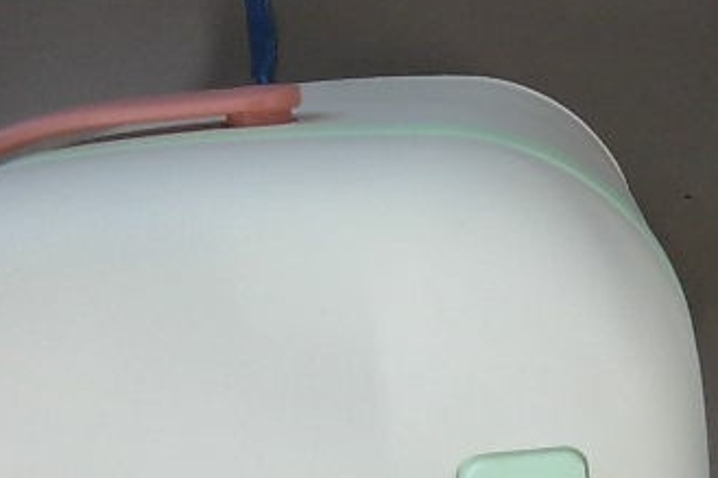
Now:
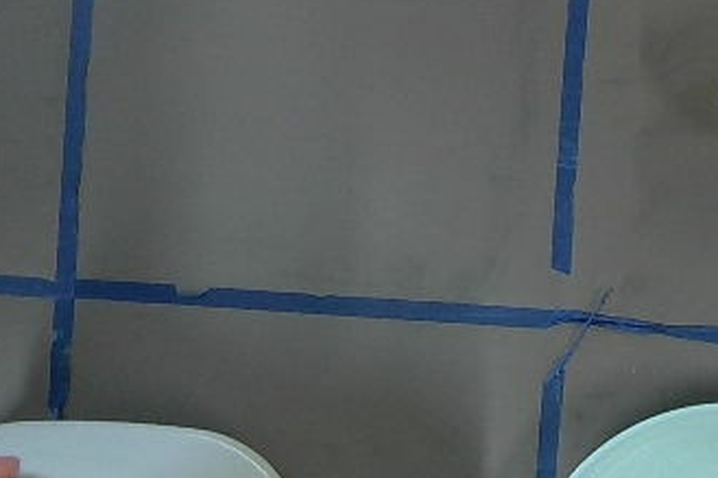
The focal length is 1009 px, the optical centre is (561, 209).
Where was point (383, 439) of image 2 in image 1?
[715, 80]
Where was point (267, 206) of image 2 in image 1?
out of view
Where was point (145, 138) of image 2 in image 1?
out of view
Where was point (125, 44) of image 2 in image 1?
out of view
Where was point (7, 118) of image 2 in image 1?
out of view
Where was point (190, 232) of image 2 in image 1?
out of view
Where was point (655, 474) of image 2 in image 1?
out of view
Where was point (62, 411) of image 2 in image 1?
[271, 82]
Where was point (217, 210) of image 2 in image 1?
out of view
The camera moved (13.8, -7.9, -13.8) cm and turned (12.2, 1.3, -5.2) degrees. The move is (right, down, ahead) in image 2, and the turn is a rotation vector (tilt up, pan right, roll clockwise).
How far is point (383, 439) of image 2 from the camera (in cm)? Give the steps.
Same point in image 1: (715, 80)
Lens distortion: small
Corrected for the turn = (715, 80) rotated by (-12.2, -1.3, 5.2) degrees = (692, 309)
Disparity in x = 692 - 383 = 309 px
Pixels from centre = 692 - 561 = 131 px
Depth = (focal length * move right - pixels from centre * move ahead) / disparity = (1009 * 13.8 - 131 * (-13.8)) / 309 = (13924.2 - (-1807.8)) / 309 = 15732 / 309 = 50.9 cm
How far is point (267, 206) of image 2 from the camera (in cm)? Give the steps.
Same point in image 1: out of view, so can't triangulate
Estimated depth ~ 50.1 cm
